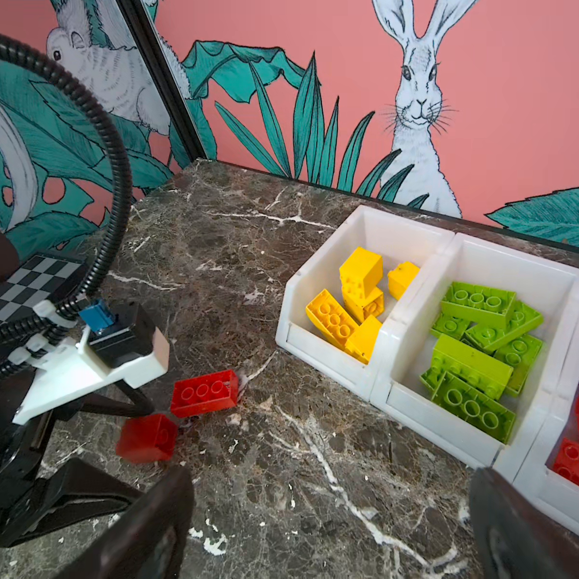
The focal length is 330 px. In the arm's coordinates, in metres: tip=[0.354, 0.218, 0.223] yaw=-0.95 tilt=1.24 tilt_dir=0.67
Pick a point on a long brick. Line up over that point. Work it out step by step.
Long brick: pixel (204, 393)
Spot straight below the gripper: (368, 576)
Offset right in the image ≈ -0.157 m
Offset up in the image ≈ 0.135 m
Image right, in the arm's axes = (cos(yaw), sin(yaw)) = (cos(-0.95), sin(-0.95)) = (0.582, -0.813)
Image up, in the arm's axes = (-sin(yaw), cos(yaw)) = (0.813, 0.582)
Move = offset right × image right + offset up × image up = -0.157 × (0.582, -0.813) + 0.135 × (0.813, 0.582) = (0.018, 0.206) m
Goal = tip + move = (0.354, 0.218) + (0.018, 0.206) = (0.372, 0.424) m
Length of the move = √(0.018² + 0.206²) = 0.207 m
Lined up already (within 0.02 m)? 0.207 ≥ 0.02, so no
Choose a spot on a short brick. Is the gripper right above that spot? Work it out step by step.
Short brick: pixel (146, 435)
Spot straight below the gripper: (368, 576)
Offset right in the image ≈ -0.201 m
Offset up in the image ≈ 0.094 m
Image right, in the arm's axes = (cos(yaw), sin(yaw)) = (cos(-0.95), sin(-0.95)) = (0.582, -0.813)
Image up, in the arm's axes = (-sin(yaw), cos(yaw)) = (0.813, 0.582)
Move = offset right × image right + offset up × image up = -0.201 × (0.582, -0.813) + 0.094 × (0.813, 0.582) = (-0.041, 0.218) m
Goal = tip + move = (0.354, 0.218) + (-0.041, 0.218) = (0.313, 0.436) m
Length of the move = √((-0.041)² + 0.218²) = 0.222 m
Lined up (within 0.02 m)? 0.222 ≥ 0.02, so no
